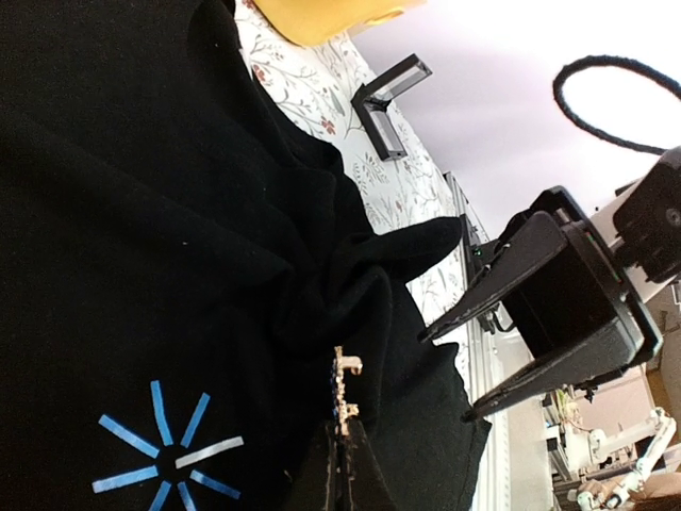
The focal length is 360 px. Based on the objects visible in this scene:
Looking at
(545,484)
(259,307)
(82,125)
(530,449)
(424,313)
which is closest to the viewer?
(82,125)

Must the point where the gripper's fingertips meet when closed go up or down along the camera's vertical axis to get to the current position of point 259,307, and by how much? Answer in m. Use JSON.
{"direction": "up", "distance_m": 0.030}

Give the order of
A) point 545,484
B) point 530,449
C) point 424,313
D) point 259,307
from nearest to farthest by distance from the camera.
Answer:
1. point 259,307
2. point 424,313
3. point 530,449
4. point 545,484

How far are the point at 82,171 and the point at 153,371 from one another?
0.07 m

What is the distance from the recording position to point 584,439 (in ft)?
2.95

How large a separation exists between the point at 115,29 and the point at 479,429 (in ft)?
1.29

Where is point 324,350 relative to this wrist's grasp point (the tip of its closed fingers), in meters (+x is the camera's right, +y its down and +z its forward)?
(-0.005, -0.014, 0.041)

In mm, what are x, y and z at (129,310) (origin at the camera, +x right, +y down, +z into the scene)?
(-64, 18, 98)

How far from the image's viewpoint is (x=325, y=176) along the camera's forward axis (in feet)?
0.60

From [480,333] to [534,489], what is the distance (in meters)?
0.30

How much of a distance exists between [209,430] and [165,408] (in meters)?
0.02

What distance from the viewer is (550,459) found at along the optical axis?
0.61 metres

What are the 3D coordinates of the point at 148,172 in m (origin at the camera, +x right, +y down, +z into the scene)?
(-0.070, -0.029, 0.120)

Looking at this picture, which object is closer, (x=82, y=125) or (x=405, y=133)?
(x=82, y=125)

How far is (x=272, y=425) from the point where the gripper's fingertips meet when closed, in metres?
0.04

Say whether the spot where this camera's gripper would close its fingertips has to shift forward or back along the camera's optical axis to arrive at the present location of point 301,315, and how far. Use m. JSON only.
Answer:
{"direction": "forward", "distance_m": 0.045}

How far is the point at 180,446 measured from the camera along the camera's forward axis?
9.4 cm

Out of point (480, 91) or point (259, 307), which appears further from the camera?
point (480, 91)

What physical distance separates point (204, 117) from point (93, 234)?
82 mm

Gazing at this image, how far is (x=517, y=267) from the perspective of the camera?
0.14m

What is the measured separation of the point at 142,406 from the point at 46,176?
2.95 inches

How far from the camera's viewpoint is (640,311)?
0.13 metres

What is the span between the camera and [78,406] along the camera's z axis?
74 millimetres

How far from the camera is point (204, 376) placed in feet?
0.37

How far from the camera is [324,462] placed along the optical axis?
70 millimetres

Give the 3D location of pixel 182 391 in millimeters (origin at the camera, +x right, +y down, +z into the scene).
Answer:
(-50, 45, 103)

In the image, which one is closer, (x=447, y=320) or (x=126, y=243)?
(x=126, y=243)
